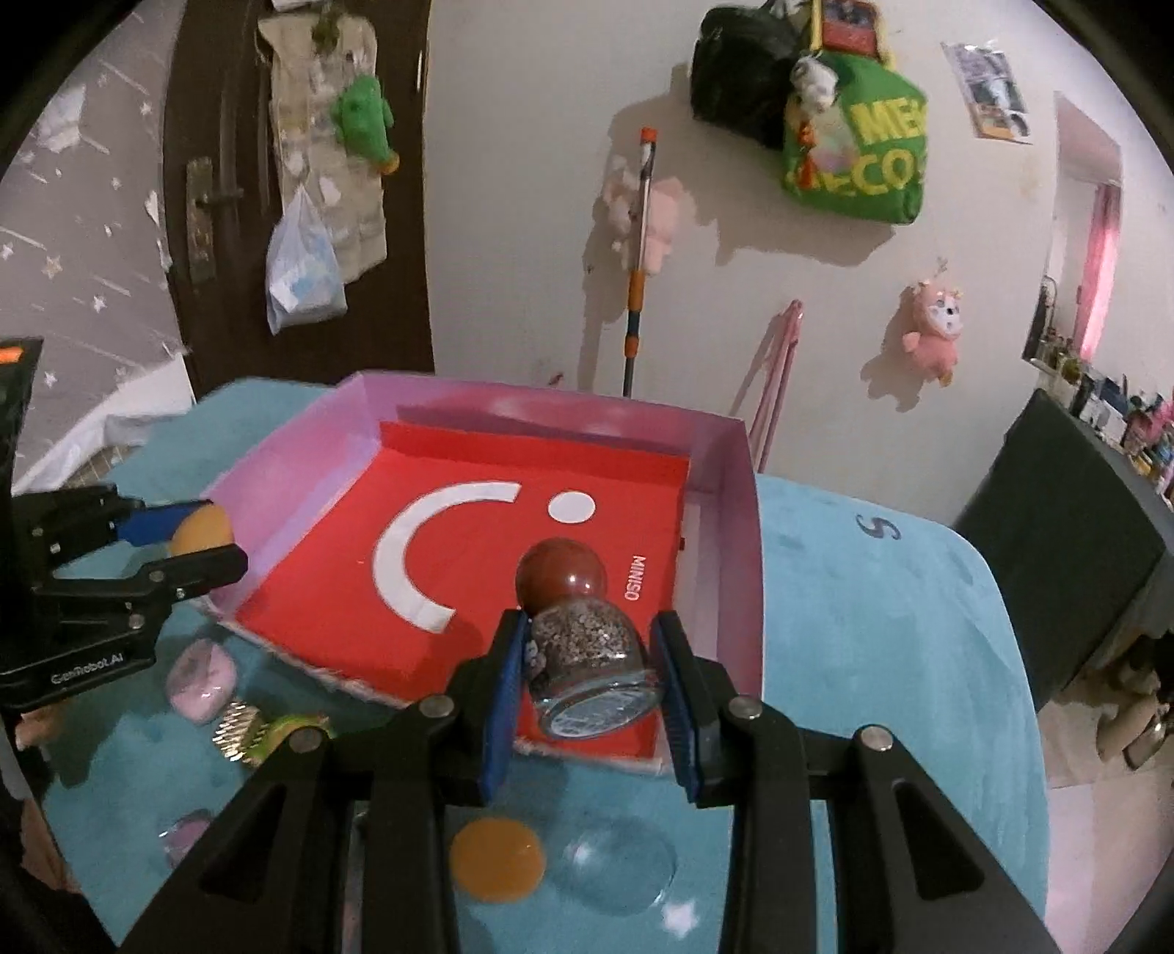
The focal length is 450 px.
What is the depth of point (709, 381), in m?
1.140
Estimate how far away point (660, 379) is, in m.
1.182
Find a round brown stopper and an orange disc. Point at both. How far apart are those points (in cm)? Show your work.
Round brown stopper: at (562, 577), depth: about 11.9 cm
Orange disc: at (500, 859), depth: about 13.1 cm
Difference in the image plane: about 11.9 cm
Depth difference = 13.1 - 11.9 = 1.2 cm
Straight-line distance = sqrt(difference in the image plane^2 + depth difference^2) = sqrt(11.9^2 + 1.2^2) = 12.0 cm
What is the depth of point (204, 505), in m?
0.161
